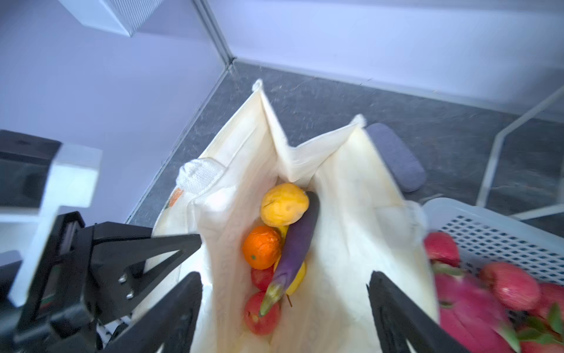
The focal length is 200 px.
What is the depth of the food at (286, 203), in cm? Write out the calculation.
Real size ≈ 8.2 cm
Endpoints: (260, 213), (307, 196)
Size in the image = √((307 - 260)² + (213 - 196)²) = 50 px
Distance from the camera = focal length · real size / size in the image = 200 · 8.2 / 50 = 32.8 cm
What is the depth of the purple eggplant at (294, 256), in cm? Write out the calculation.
Real size ≈ 3.6 cm
Endpoints: (282, 252), (304, 260)
Size in the image = √((304 - 282)² + (260 - 252)²) = 23 px
Distance from the camera = focal length · real size / size in the image = 200 · 3.6 / 23 = 31.3 cm
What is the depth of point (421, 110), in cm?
47.6
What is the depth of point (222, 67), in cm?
73.3
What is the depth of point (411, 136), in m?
0.456
